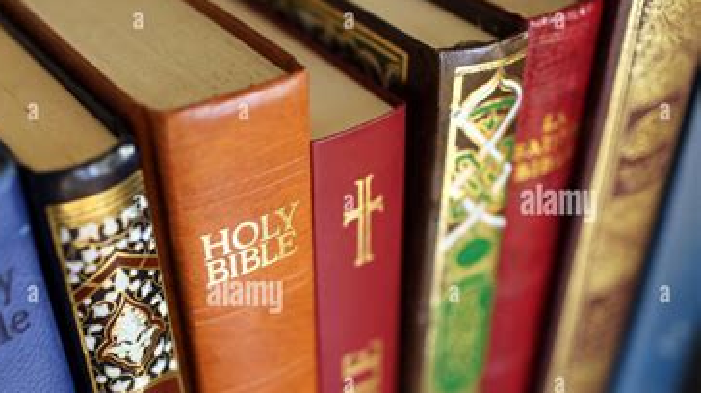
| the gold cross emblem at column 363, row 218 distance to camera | 51 centimeters. |
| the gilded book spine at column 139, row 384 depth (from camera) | 49 centimeters. |
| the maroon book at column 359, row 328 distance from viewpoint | 54 centimeters. |
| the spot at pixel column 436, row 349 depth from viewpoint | 56 centimeters. |
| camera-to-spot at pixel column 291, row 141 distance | 47 centimeters. |
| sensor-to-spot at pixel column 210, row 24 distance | 51 centimeters. |
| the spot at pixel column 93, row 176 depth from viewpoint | 44 centimeters. |
